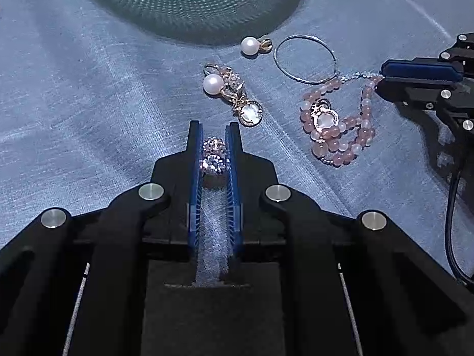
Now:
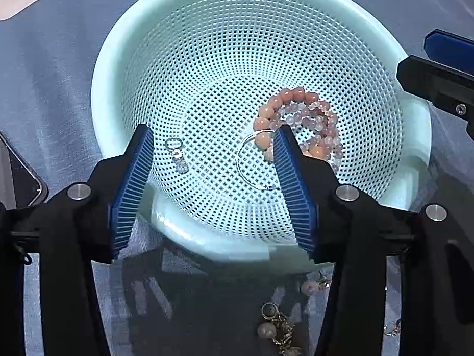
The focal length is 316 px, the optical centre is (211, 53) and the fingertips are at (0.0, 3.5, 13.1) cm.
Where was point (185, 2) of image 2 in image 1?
out of view
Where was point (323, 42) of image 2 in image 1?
out of view
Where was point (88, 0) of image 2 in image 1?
out of view
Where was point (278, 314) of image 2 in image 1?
[222, 66]
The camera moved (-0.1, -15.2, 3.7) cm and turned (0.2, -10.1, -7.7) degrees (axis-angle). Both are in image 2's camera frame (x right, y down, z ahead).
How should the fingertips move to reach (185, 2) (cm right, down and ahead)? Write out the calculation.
Match in image 1: out of view, so can't triangulate
Depth by eye ~ 22.2 cm
Right of the camera = (x - centre x) * depth / focal length = (185 - 211) * 22.2 / 316 = -1.8 cm
Down from the camera = (y - centre y) * depth / focal length = (2 - 53) * 22.2 / 316 = -3.6 cm
From the fingertips = (right, down, depth) - fingertips = (-1.8, -3.6, 22.2) - (0.0, 3.5, 13.1) = (-1.8, -7.1, 9.1) cm
Would closing now pinch that exact spot? no
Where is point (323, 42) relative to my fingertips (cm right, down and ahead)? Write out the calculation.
Match in image 1: out of view, so can't triangulate
Depth by eye ~ 24.9 cm
Right of the camera ~ 9.2 cm
Down from the camera ~ -0.9 cm
From the fingertips = (right, down, depth) - fingertips = (9.2, -0.9, 24.9) - (0.0, 3.5, 13.1) = (9.2, -4.4, 11.8) cm
Would closing now pinch that exact spot? no
